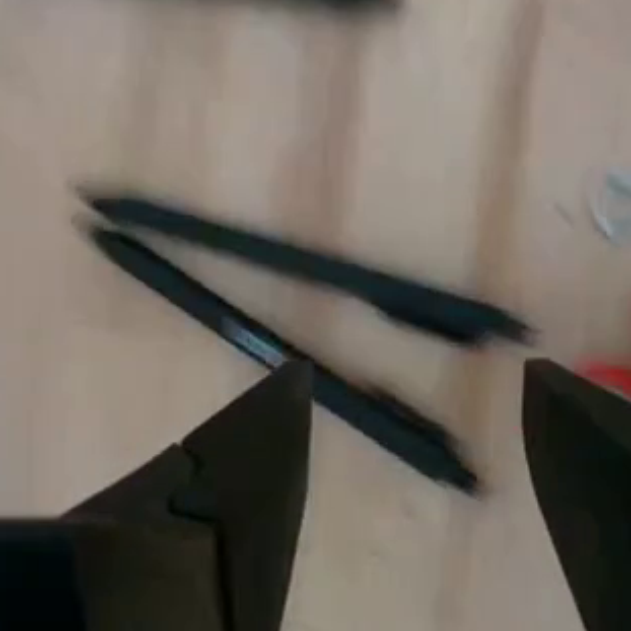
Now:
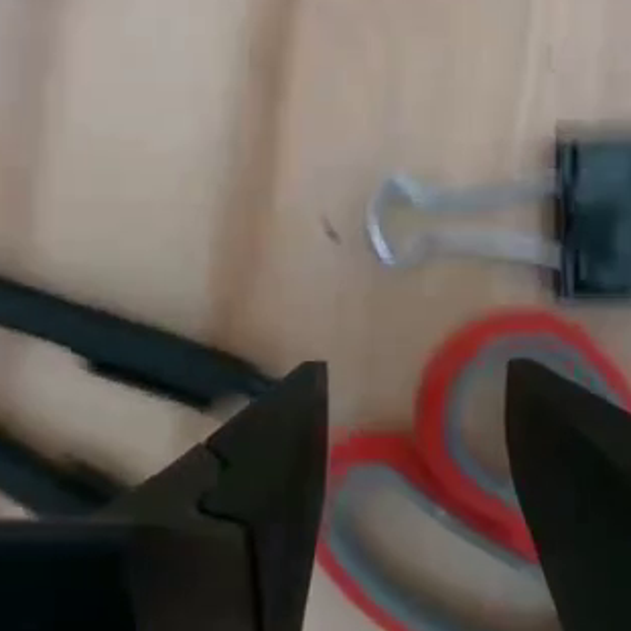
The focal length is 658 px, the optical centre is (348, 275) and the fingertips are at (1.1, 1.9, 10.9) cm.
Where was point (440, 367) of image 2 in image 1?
out of view
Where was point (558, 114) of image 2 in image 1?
out of view
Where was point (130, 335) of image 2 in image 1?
[417, 289]
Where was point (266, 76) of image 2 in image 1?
[511, 102]
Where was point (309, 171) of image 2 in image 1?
[547, 171]
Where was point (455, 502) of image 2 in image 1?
out of view
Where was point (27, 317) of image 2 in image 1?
[343, 276]
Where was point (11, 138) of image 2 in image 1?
[326, 156]
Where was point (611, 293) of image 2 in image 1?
out of view
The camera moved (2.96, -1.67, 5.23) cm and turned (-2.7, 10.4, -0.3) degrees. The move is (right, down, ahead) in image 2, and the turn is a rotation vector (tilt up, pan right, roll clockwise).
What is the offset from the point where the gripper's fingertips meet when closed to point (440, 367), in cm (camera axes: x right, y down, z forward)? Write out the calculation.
Match in image 1: out of view, so can't triangulate
Estimated depth ~ 13.4 cm
Right of the camera = (x - centre x) * depth / focal length = (440 - 348) * 13.4 / 658 = 1.9 cm
Down from the camera = (y - centre y) * depth / focal length = (367 - 275) * 13.4 / 658 = 1.9 cm
Offset = (right, down, depth) - fingertips = (1.9, 1.9, 13.4) - (1.1, 1.9, 10.9) = (0.8, 0.0, 2.5) cm
Is that point where the fingertips would close? no
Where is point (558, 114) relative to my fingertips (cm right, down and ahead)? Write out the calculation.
Match in image 1: out of view, so can't triangulate
Estimated depth ~ 13.1 cm
Right of the camera = (x - centre x) * depth / focal length = (558 - 348) * 13.1 / 658 = 4.2 cm
Down from the camera = (y - centre y) * depth / focal length = (114 - 275) * 13.1 / 658 = -3.2 cm
Offset = (right, down, depth) - fingertips = (4.2, -3.2, 13.1) - (1.1, 1.9, 10.9) = (3.1, -5.1, 2.2) cm
Is that point where the fingertips would close? no
